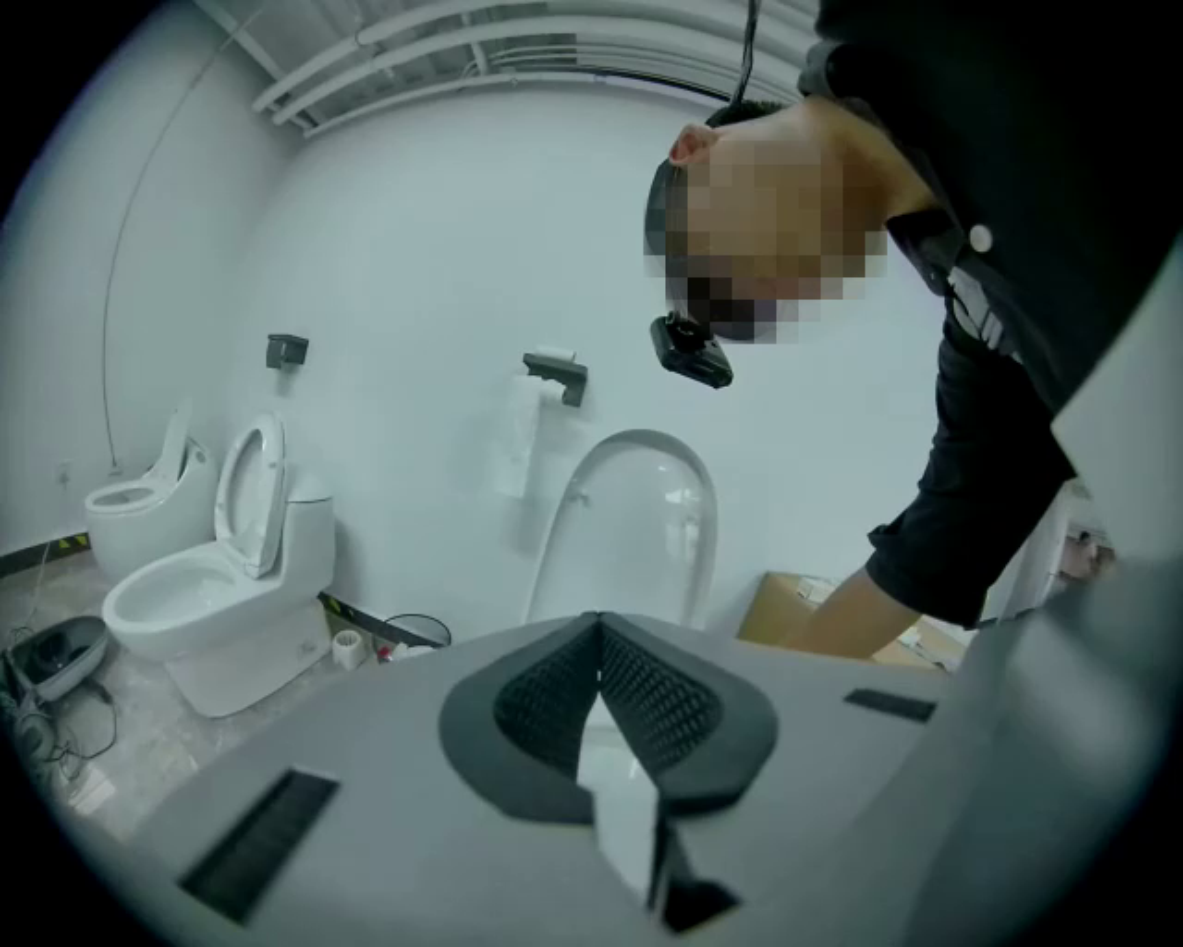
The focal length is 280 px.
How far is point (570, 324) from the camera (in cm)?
74.1
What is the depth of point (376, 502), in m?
0.813
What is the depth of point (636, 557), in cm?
59.0
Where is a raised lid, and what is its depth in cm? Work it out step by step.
Location: (636, 526)
Edges: (553, 524), (715, 529)
Apparent size = sqrt((715 - 553)^2 + (529 - 524)^2) = 162 px
Physical size ≈ 35.4 cm
Depth = focal length * physical size / apparent size = 280 * 35.4 / 162 = 61.2 cm
